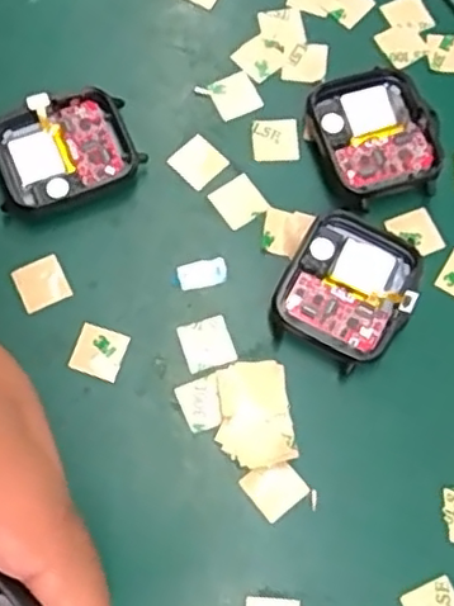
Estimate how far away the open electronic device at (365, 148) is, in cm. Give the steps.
Endpoints: (364, 71), (364, 212)
True span ≈ 4.7 cm
Apparent span = 212 - 71 = 141 px
Focal length ≈ 770 px
Depth = focal length · true span / apparent span = 770 · 4.7 / 141 = 25.7 cm
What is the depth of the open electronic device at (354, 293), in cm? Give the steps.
Endpoints: (410, 245), (342, 376)
True span ≈ 4.6 cm
Apparent span = √((410 - 342)² + (376 - 245)²) = 148 px
Depth = focal length · true span / apparent span = 770 · 4.6 / 148 = 23.9 cm
